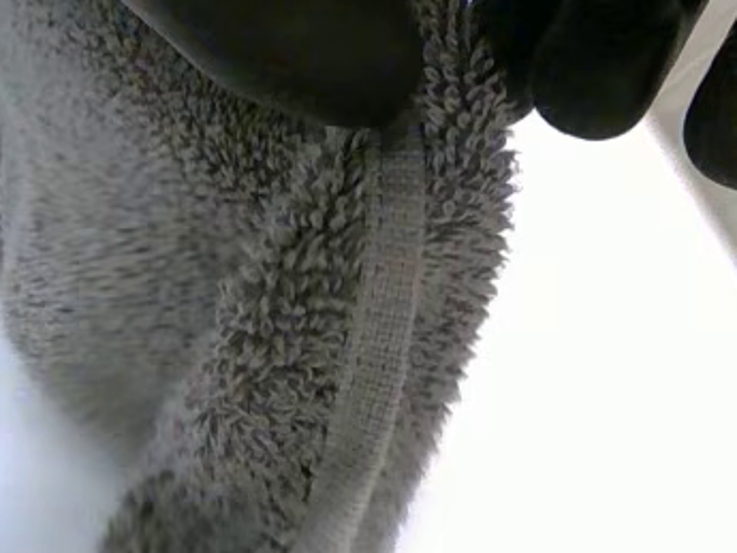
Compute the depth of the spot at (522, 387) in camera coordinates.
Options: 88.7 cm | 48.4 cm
48.4 cm

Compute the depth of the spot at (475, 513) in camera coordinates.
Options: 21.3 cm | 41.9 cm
41.9 cm

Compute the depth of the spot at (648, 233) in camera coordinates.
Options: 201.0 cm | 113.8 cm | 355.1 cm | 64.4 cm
64.4 cm

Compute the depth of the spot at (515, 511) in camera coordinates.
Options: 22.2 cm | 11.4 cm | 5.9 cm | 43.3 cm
43.3 cm

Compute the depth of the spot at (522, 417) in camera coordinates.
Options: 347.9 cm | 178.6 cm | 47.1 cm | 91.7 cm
47.1 cm

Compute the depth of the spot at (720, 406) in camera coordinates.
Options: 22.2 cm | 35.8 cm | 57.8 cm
57.8 cm

